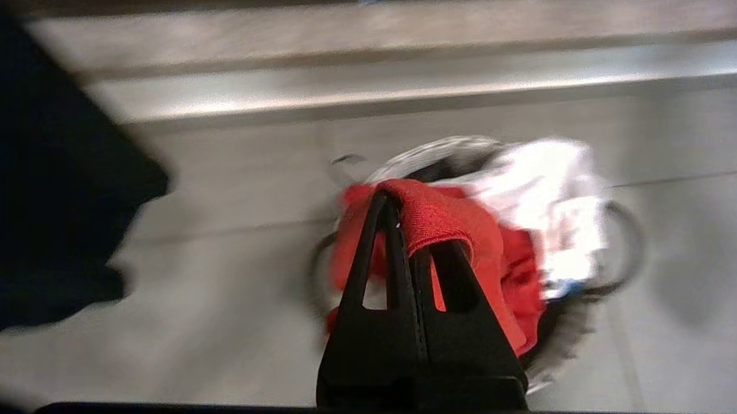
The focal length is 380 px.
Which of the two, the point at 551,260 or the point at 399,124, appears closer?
the point at 551,260

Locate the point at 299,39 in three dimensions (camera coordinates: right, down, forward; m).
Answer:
(-0.117, -0.285, 0.655)

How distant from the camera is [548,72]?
0.875 meters

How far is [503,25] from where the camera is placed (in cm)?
69.6

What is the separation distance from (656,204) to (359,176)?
2.455ft

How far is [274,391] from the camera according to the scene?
78.5 cm

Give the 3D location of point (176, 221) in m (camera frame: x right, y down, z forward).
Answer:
(-0.431, 0.034, 0.863)

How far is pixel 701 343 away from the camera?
0.871m

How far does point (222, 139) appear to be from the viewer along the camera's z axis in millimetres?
914

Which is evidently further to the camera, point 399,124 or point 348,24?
point 399,124

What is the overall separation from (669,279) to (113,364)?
1256 millimetres

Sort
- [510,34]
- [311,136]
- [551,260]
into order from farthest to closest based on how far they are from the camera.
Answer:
[311,136] > [510,34] > [551,260]

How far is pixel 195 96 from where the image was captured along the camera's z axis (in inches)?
31.01

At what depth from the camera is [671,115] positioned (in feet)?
3.367

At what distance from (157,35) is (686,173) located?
123.7 centimetres

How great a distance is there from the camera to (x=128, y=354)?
2.569 feet

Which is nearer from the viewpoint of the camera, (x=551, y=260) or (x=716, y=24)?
(x=551, y=260)

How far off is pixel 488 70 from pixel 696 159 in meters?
0.641

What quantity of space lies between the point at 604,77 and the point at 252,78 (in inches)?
32.00

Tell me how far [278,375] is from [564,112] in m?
0.938

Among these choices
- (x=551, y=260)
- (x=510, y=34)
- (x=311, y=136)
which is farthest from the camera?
(x=311, y=136)

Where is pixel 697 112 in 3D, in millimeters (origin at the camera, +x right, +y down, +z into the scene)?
(893, -257, 1037)

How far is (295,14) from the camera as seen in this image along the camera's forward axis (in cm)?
66.3
